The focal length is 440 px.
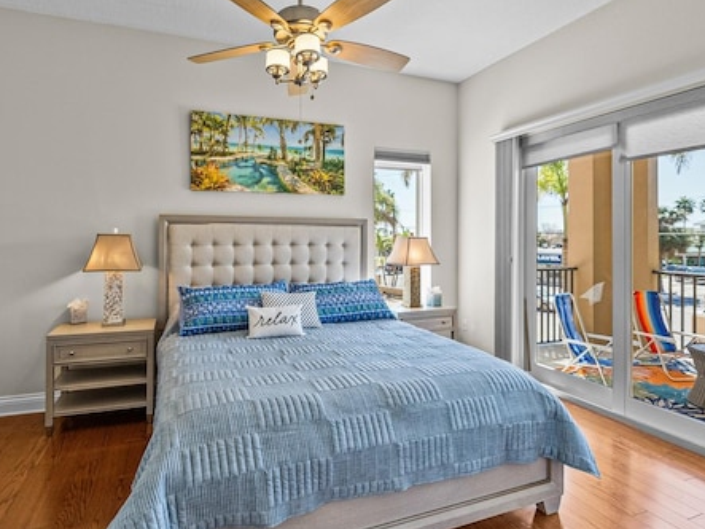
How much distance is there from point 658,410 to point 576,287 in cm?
101

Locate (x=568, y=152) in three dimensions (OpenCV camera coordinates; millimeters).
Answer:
(1691, -906, 3641)

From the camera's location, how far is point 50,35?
294cm

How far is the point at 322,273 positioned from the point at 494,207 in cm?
172

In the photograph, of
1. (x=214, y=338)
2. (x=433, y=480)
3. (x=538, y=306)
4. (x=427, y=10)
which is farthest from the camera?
(x=538, y=306)

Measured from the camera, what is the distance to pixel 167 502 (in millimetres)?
1348

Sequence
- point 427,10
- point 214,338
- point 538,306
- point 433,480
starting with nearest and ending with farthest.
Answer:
1. point 433,480
2. point 214,338
3. point 427,10
4. point 538,306

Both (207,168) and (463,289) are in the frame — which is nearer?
(207,168)

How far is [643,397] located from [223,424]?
9.91ft

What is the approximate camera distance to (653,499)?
7.89 ft

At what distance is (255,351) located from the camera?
236cm

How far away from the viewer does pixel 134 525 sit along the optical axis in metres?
1.26

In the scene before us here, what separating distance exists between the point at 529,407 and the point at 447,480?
0.48 m

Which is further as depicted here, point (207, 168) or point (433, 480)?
point (207, 168)

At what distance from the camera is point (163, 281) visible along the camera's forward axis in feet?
10.8

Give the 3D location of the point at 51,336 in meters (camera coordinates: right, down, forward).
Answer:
(-1.97, 0.47, 2.67)

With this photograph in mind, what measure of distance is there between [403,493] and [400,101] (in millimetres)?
3537

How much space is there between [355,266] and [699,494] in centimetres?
256

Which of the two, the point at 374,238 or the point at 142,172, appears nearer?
the point at 142,172

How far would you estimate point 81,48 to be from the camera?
9.95 ft

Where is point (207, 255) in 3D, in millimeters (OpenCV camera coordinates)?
(-1172, -76, 3384)

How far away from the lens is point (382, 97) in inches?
164

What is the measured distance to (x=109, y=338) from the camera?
2832mm
